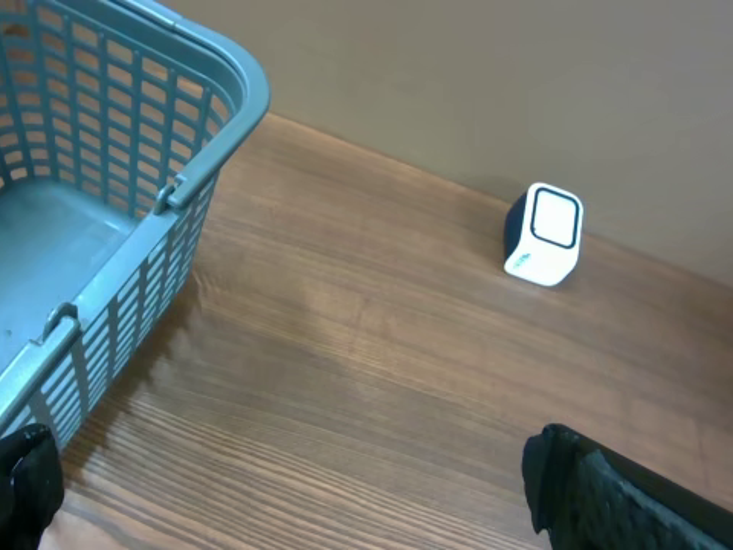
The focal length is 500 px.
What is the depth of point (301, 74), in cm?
73.6
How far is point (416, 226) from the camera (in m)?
0.737
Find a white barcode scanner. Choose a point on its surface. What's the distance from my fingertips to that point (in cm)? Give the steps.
Where the fingertips would meet: pixel (296, 451), depth ~ 9.5 cm
White barcode scanner: pixel (545, 219), depth ~ 70.3 cm
Ahead = object depth - fingertip depth = 70.3 - 9.5 = 60.8 cm
Right of the fingertips ~ 34.9 cm
Down from the fingertips ~ -11.4 cm
Total distance = sqrt(ahead**2 + right**2 + down**2) = sqrt(60.8**2 + 34.9**2 + (-11.4)**2) = 71.0 cm
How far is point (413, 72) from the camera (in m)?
0.692
